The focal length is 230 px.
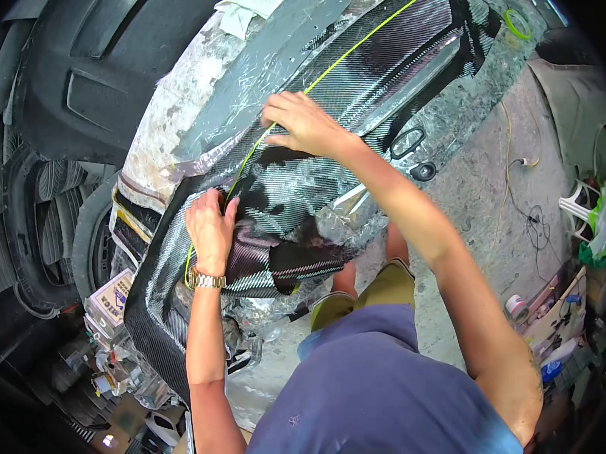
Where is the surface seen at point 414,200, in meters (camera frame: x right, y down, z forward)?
(0.159, -0.038, 0.305)

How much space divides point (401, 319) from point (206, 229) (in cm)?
49.7

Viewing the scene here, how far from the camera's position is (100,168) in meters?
1.157

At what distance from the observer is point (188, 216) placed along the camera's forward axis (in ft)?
1.231

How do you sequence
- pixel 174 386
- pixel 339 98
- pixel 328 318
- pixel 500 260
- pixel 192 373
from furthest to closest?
pixel 500 260, pixel 328 318, pixel 174 386, pixel 339 98, pixel 192 373

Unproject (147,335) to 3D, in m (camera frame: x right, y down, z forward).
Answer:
(-0.393, 0.275, 0.451)

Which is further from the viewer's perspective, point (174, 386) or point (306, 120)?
point (174, 386)

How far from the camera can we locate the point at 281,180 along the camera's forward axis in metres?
0.482

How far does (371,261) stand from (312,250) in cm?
89.7

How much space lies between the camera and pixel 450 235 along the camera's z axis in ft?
0.909

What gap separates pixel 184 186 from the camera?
15.52 inches

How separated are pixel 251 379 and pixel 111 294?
1.761 metres

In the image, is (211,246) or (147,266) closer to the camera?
(211,246)

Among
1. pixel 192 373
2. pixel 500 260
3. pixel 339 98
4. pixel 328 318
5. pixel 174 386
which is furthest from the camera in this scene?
pixel 500 260

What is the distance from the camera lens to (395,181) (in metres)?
0.317

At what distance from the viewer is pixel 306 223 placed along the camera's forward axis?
0.522 m

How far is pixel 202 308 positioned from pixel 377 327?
1.349ft

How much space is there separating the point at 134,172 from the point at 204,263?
46.2cm

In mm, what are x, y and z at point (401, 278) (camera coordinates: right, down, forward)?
(314, 160, 682)

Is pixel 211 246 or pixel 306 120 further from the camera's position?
pixel 211 246

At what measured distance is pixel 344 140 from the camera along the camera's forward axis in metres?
0.325

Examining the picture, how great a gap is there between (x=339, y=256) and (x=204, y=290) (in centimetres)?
30.4

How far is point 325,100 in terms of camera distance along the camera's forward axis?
37.0cm
